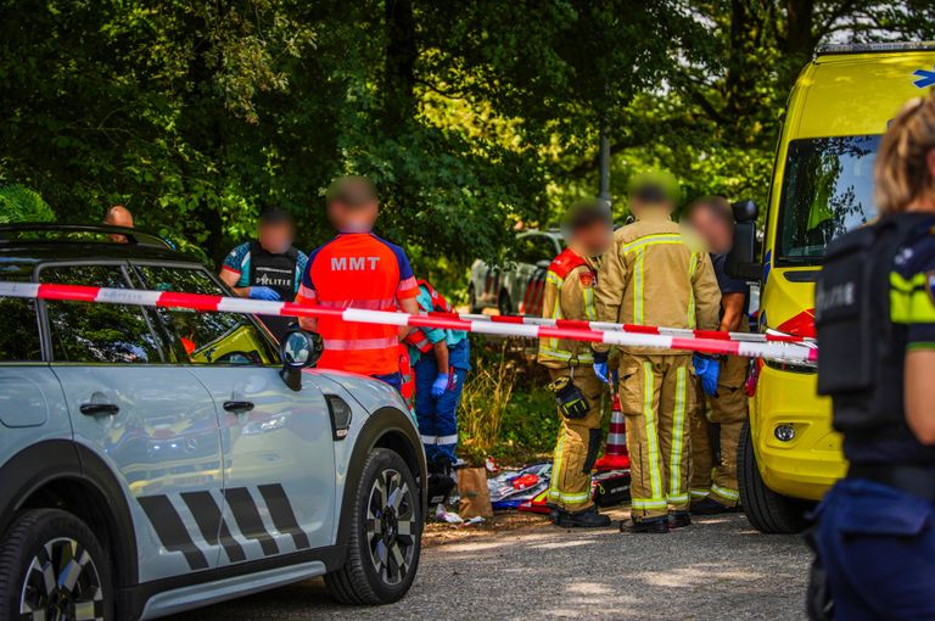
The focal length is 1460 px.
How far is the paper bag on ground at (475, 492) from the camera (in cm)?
970.3
